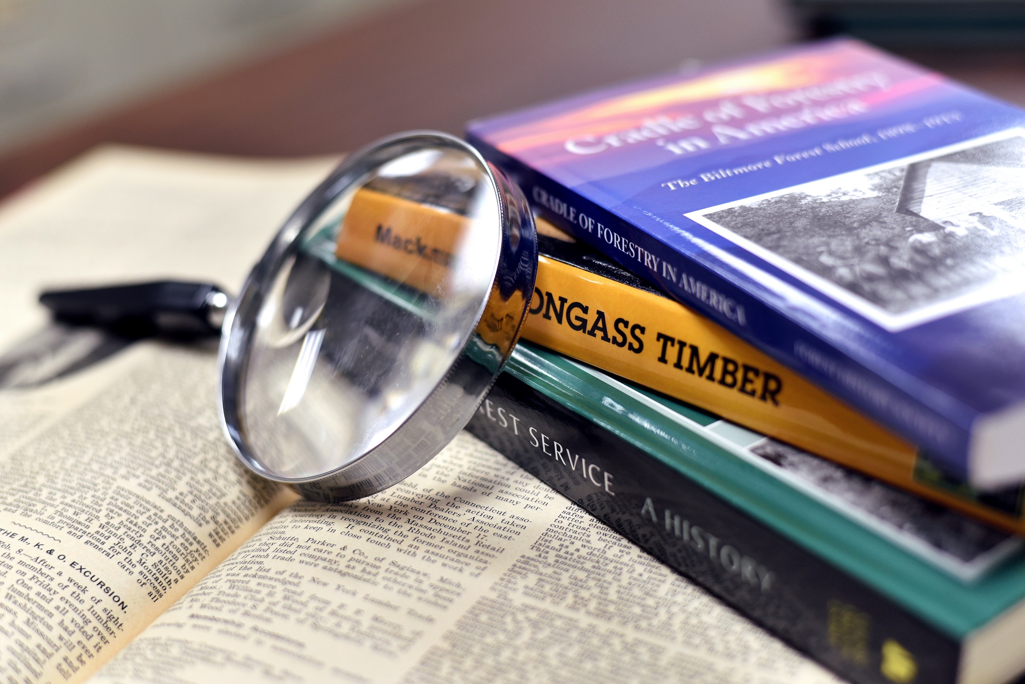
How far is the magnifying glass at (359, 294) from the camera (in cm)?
77.1
